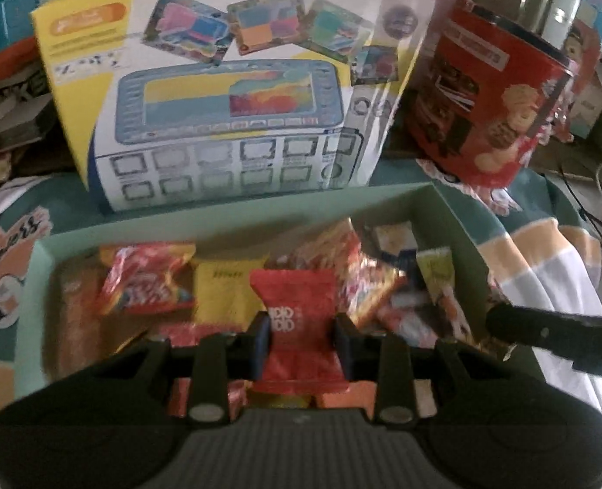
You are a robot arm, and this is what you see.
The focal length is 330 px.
The red snack packet at (294, 305) has a depth from the camera of 0.146 metres.
From the lens, the point at (106, 162) is about 0.254 metres away.
The nearer to the camera, of the red biscuit tin at (489, 109) and the point at (516, 169), is the red biscuit tin at (489, 109).
Measured from the camera, the farther of the pale green box at (227, 222) and the point at (385, 172) is the point at (385, 172).
